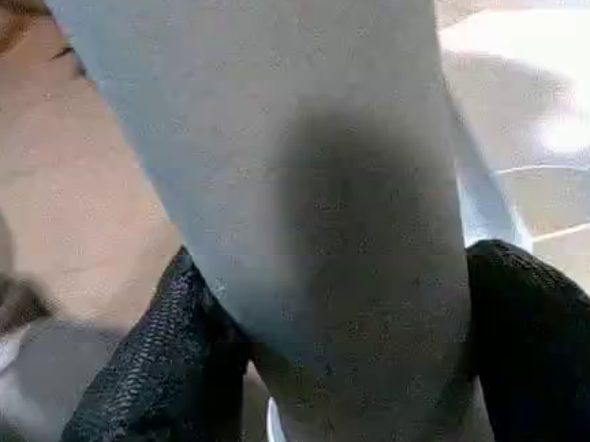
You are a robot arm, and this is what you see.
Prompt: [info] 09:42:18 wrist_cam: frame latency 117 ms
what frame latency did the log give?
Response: 117 ms

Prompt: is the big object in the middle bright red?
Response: no, it's greyish.

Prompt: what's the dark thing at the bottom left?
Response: it's a black, textured gripper finger.

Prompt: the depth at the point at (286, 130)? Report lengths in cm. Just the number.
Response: 5.8

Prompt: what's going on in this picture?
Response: a close-up from a gripper's camera shows a big, plain greyish surface between two dark textured fingertips, with a blurry light brown background behind it.

